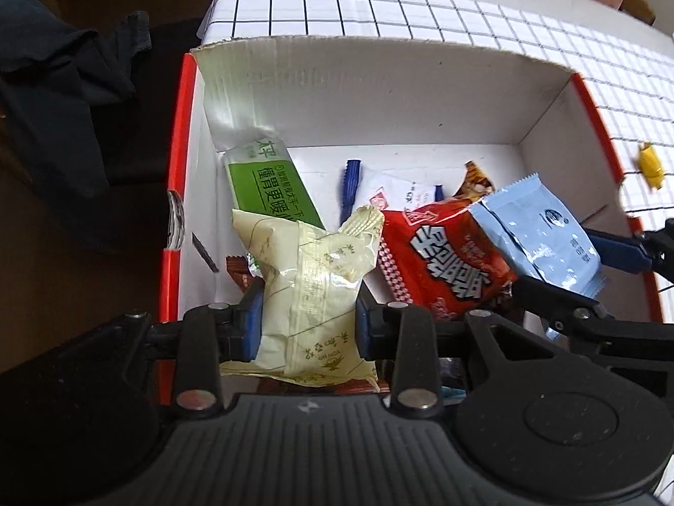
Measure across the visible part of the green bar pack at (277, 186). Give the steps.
Physical size ≈ 4.5 cm
Edge pixels: (237, 207), (299, 176)
Size in the image = √((299 − 237)² + (207 − 176)²) = 69 px
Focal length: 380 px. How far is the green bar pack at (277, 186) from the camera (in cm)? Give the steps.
Distance = focal length × physical size ÷ size in the image = 380 × 4.5 ÷ 69 = 24.8 cm
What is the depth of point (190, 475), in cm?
4.2
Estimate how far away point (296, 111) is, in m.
0.262
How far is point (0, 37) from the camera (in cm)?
41.5
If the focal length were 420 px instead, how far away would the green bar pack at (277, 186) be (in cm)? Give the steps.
Distance = focal length × physical size ÷ size in the image = 420 × 4.5 ÷ 69 = 27.4 cm
